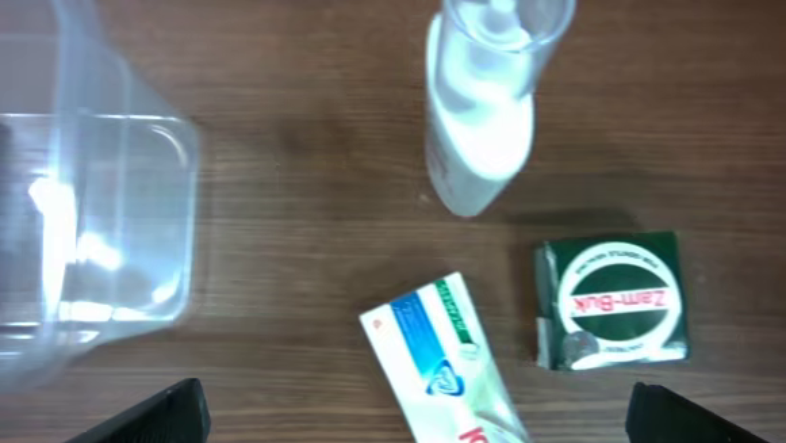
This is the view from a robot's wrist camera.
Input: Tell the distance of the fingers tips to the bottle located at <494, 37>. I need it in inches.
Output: approximately 3.3 inches
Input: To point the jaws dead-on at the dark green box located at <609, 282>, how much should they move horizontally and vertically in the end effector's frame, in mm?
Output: 84 millimetres right; 32 millimetres down
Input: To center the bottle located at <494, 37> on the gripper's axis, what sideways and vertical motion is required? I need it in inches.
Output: 0.6 inches right; 2.8 inches up
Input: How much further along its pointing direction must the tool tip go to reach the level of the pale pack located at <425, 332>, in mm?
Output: approximately 91 millimetres
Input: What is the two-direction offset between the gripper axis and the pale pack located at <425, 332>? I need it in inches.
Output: 0.1 inches left; 1.9 inches down
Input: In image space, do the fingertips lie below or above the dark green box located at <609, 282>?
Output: below
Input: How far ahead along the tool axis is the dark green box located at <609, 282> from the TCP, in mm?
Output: approximately 109 millimetres
